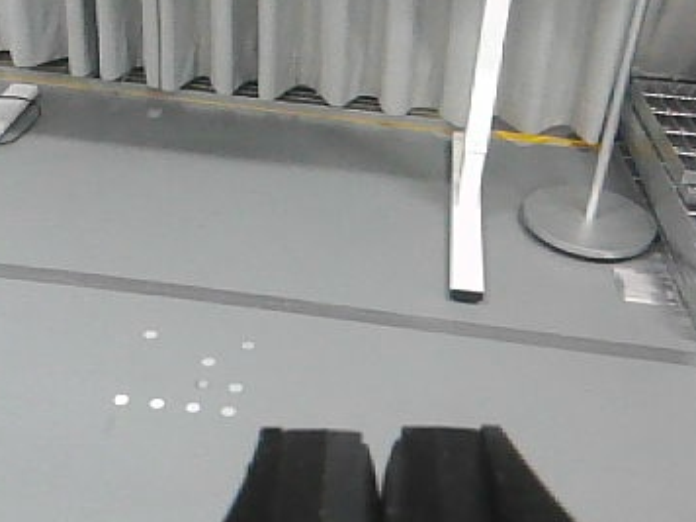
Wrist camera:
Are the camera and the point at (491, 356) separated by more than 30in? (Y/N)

Y

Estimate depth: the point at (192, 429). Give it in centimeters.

Looks like 141.1cm.

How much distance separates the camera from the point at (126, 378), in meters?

1.496m from the camera.

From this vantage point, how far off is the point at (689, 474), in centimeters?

Its depth is about 140.2cm.

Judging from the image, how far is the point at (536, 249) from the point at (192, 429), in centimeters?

Around 82.3cm.

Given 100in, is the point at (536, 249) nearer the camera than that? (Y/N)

Y

